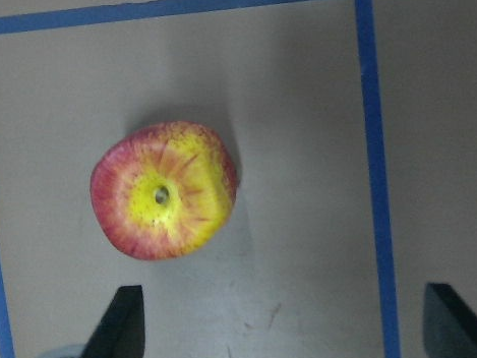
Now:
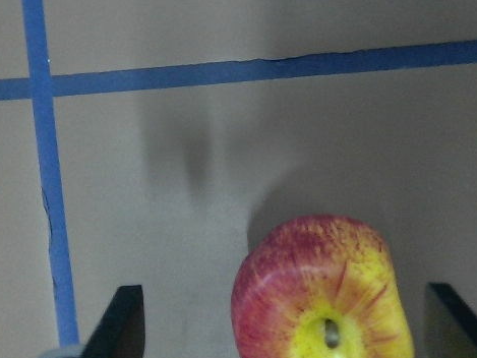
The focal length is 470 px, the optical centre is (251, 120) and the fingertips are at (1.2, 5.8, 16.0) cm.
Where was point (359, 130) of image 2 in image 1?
[206, 58]
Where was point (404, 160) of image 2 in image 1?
[242, 81]
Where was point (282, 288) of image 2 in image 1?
[120, 159]
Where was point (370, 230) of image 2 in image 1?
[203, 126]
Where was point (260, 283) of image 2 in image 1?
[107, 158]
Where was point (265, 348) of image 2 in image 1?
[111, 205]
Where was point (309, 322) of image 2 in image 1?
[144, 186]
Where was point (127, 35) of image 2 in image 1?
out of view
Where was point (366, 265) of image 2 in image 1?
[183, 142]
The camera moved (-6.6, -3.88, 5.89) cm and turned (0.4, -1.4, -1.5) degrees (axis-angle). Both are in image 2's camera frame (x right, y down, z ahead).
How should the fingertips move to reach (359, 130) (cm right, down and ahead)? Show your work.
In image 1: (206, 58)
Lens distortion: small
Corrected for the turn = (206, 58) rotated by (-0.4, 1.4, 1.5) degrees = (219, 60)
Shift in x = 219 - 359 = -140 px
Pixels from centre = 219 - 251 = -32 px
Depth = (focal length * move right - pixels from centre * move ahead) / shift = (470 * (-6.6) - (-32) * 5.89) / (-140) = (-3102 - (-188.48)) / (-140) = -2913.52 / (-140) = 20.8 cm
Right of the camera = (x - centre x) * depth / focal length = (359 - 251) * 20.8 / 470 = 4.8 cm
Down from the camera = (y - centre y) * depth / focal length = (130 - 120) * 20.8 / 470 = 0.4 cm
Offset = (right, down, depth) - fingertips = (4.8, 0.4, 20.8) - (1.2, 5.8, 16.0) = (3.6, -5.4, 4.8) cm
If I closed now, would that point be between the fingertips? no
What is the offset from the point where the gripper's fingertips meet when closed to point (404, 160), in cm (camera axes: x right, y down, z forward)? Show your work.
In image 1: (242, 81)
Lens distortion: small
Corrected for the turn = (242, 81) rotated by (-0.4, 1.4, 1.5) degrees = (254, 84)
Shift in x = 254 - 404 = -150 px
Pixels from centre = 254 - 251 = 3 px
Depth = (focal length * move right - pixels from centre * move ahead) / shift = (470 * (-6.6) - 3 * 5.89) / (-150) = (-3102 - 17.67) / (-150) = -3119.67 / (-150) = 20.8 cm
Right of the camera = (x - centre x) * depth / focal length = (404 - 251) * 20.8 / 470 = 6.8 cm
Down from the camera = (y - centre y) * depth / focal length = (160 - 120) * 20.8 / 470 = 1.8 cm
Offset = (right, down, depth) - fingertips = (6.8, 1.8, 20.8) - (1.2, 5.8, 16.0) = (5.6, -4.0, 4.8) cm
If I closed now, would that point be between the fingertips? no
